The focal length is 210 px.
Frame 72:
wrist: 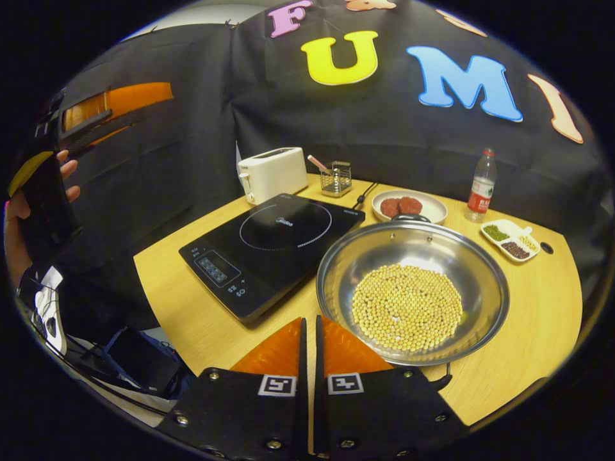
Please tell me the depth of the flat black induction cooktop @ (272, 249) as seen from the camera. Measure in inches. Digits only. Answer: 13.6
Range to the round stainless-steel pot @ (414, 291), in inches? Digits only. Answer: 10.8
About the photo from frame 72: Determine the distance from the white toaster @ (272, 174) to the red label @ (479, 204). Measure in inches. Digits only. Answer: 23.0
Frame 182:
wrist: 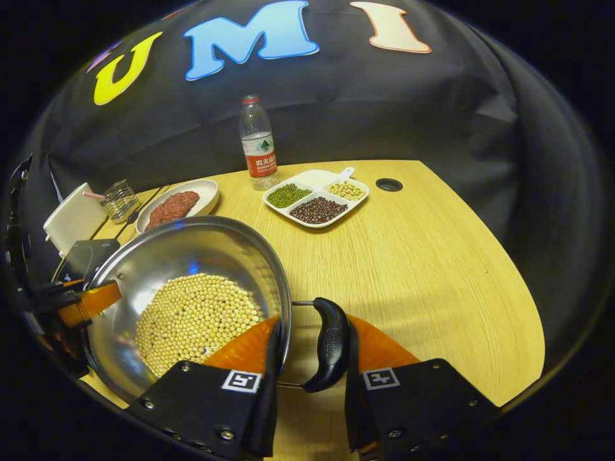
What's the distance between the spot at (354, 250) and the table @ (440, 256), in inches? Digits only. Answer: 4.7
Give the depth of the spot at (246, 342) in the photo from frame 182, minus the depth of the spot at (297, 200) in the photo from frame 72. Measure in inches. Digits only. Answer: -16.5
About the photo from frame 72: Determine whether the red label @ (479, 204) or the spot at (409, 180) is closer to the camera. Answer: red label @ (479, 204)
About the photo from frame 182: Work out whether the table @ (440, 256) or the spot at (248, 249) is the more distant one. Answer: table @ (440, 256)
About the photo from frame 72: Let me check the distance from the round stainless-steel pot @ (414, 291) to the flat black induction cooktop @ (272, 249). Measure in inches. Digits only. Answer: 9.6
